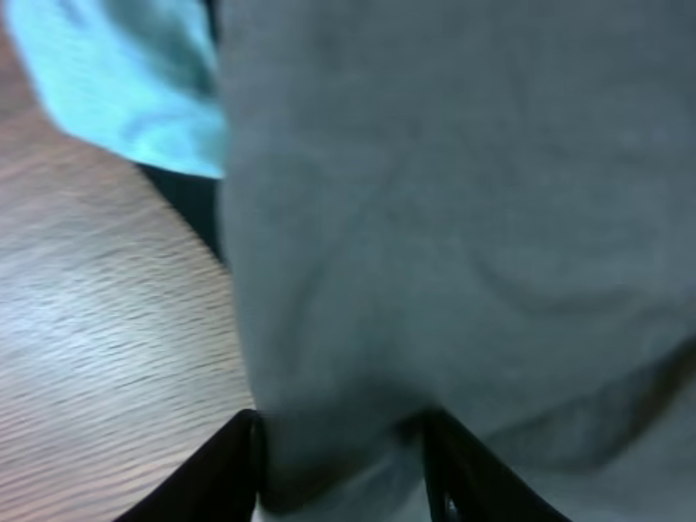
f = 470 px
**Question:** In terms of distance to the camera, which is greater: the point at <289, 115> or the point at <254, 466>?
**Answer:** the point at <289, 115>

**Question:** i need the depth for the point at <632, 419>
A rough figure will do. Spell it out.
**Answer:** twelve centimetres

**Question:** Depth to the point at <361, 422>, please. A rough figure will do. Spell it out.
**Answer:** eleven centimetres

